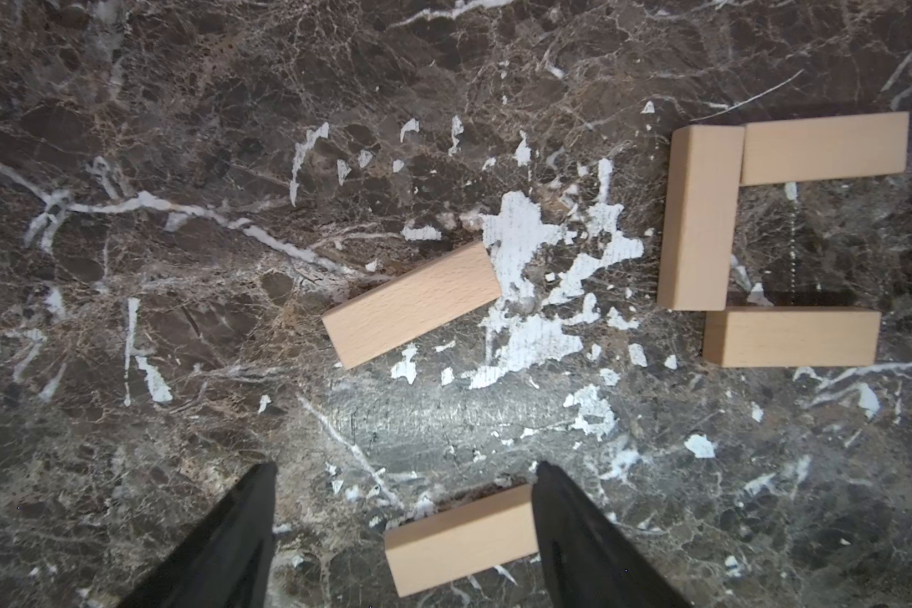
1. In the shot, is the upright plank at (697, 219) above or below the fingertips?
above
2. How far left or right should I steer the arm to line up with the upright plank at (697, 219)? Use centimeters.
right: 15 cm
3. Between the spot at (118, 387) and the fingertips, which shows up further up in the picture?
the spot at (118, 387)
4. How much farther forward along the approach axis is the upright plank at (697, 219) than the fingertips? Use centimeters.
12 cm
